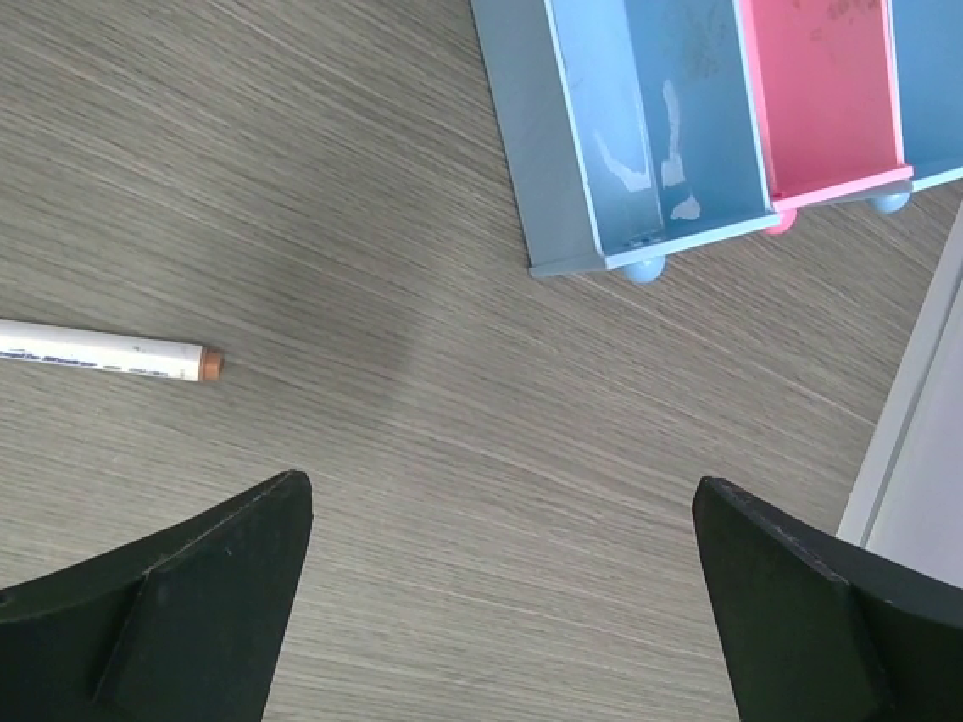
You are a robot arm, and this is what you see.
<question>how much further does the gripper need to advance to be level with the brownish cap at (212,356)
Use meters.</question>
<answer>0.089</answer>
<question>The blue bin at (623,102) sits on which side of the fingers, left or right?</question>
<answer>right</answer>
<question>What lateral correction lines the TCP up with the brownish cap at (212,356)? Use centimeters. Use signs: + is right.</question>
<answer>-10.9</answer>
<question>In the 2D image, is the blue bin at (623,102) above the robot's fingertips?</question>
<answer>yes</answer>
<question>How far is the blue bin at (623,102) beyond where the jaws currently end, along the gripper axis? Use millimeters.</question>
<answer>214</answer>
